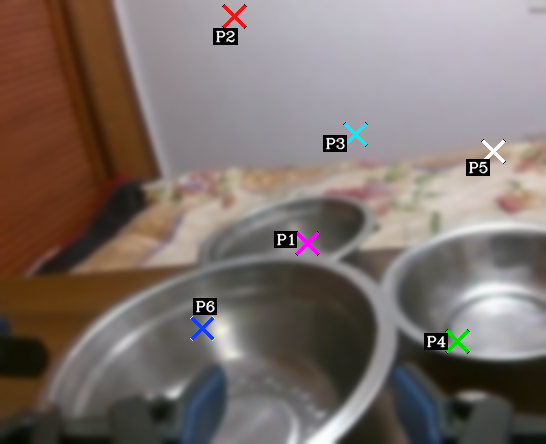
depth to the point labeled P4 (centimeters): 25.7
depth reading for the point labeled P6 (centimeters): 24.6
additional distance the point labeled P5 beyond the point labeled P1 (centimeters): 87.4
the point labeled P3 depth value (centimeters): 213.1
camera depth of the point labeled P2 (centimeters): 208.3
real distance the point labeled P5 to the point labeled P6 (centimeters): 121.7
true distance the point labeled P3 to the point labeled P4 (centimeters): 194.5
